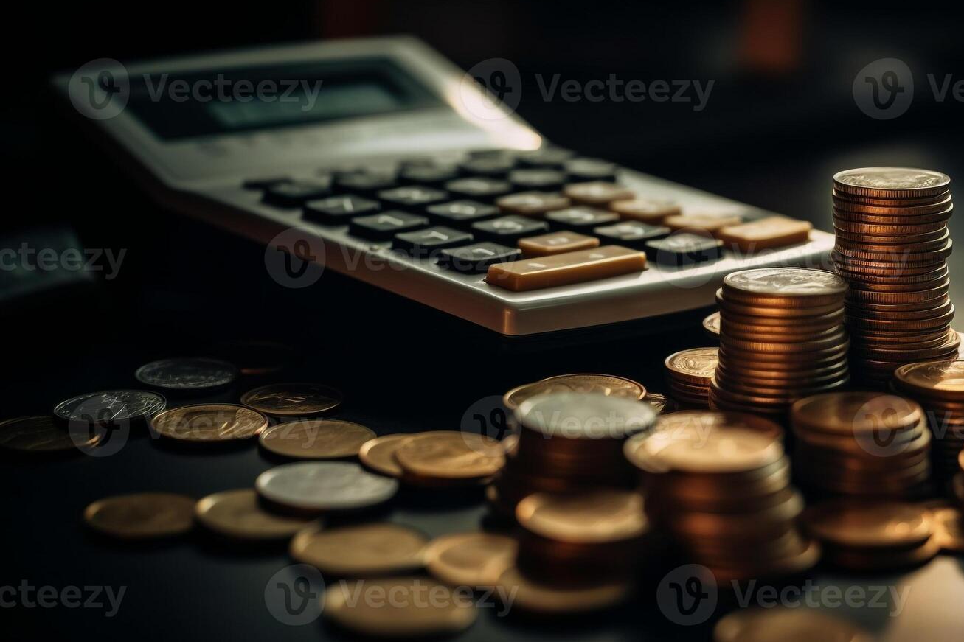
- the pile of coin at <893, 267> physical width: 0.02 m
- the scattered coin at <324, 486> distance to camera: 0.29 m
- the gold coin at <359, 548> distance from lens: 0.27 m
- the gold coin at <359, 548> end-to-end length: 0.02 m
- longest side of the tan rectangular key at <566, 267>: 0.03 m
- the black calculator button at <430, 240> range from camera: 0.35 m
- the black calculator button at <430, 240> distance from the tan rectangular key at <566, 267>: 0.03 m
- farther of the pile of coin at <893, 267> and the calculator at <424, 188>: The calculator
